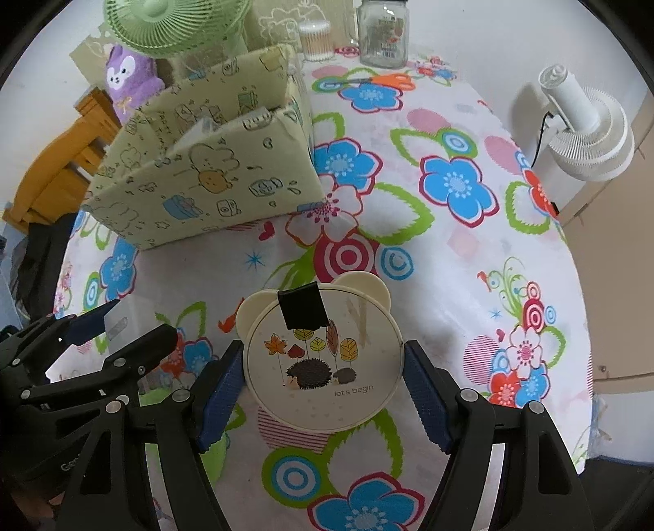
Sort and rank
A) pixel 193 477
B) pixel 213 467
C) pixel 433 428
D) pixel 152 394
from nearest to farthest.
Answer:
pixel 193 477 → pixel 433 428 → pixel 213 467 → pixel 152 394

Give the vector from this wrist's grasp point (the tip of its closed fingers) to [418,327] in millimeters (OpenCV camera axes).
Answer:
(64, -3, 37)

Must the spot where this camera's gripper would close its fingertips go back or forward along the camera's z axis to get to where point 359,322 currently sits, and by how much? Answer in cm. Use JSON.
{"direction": "back", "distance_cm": 2.4}

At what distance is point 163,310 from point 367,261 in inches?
7.24

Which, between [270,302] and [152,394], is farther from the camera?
[152,394]

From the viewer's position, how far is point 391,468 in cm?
13.6

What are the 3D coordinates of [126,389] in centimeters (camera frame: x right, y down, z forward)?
(-9.1, 5.0, 8.0)

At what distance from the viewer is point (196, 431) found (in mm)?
57

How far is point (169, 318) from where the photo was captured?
0.628ft

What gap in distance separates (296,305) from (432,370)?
0.198 ft

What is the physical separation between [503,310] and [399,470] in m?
0.143

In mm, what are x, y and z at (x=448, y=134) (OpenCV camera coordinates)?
(137, -162, 222)

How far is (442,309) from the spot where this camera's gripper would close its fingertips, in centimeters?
9.3

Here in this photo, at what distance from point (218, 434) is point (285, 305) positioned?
58mm

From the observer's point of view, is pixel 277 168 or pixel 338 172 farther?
pixel 338 172

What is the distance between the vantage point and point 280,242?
0.657 ft

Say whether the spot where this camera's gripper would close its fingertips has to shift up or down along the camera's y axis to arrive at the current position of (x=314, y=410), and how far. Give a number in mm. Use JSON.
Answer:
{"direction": "down", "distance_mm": 24}

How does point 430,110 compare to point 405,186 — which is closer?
point 405,186

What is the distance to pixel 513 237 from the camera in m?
0.176

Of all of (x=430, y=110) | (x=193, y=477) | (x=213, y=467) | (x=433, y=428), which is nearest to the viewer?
(x=193, y=477)

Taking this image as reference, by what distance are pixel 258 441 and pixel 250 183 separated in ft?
0.604

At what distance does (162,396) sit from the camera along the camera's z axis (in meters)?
0.164

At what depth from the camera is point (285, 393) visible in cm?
10.4

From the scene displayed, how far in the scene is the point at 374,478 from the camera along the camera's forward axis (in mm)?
135

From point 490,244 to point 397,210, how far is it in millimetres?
86

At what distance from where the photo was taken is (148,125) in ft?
0.655

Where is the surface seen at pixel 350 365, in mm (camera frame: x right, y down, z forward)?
(11, 38, 106)
